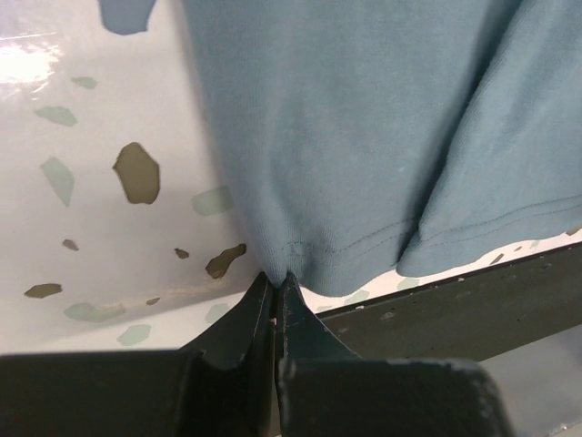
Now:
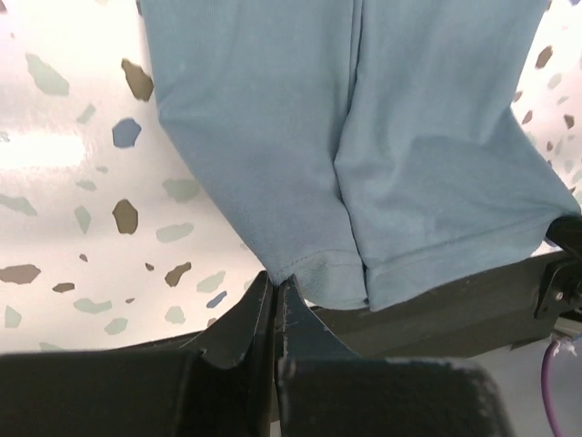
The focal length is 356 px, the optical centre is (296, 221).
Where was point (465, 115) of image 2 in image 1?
out of view
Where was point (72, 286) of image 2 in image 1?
[57, 288]
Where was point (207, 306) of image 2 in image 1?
hidden
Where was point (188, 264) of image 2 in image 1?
[242, 247]
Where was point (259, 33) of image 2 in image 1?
out of view
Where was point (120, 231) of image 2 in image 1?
[130, 200]
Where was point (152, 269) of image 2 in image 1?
[186, 256]
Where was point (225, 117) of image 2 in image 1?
out of view
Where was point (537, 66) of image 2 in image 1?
out of view
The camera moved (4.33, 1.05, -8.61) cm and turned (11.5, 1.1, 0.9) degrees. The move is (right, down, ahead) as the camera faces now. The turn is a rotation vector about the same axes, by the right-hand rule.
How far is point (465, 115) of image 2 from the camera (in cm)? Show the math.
Match in image 1: out of view, so can't triangulate
Depth: about 24.7 cm
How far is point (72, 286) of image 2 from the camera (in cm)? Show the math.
Match in image 1: (57, 288)
Lens distortion: small
With the camera's turn undone = (57, 288) rotated by (-11.5, -1.1, -0.9) degrees = (33, 372)
Parallax in y = 372 - 286 = 86 px
Pixels from centre = 372 - 221 = 151 px
Depth = (focal length * move down - pixels from centre * move ahead) / parallax = (356 * 1.05 - 151 * (-8.61)) / 86 = (373.8 - (-1300.11)) / 86 = 1673.91 / 86 = 19.5 cm
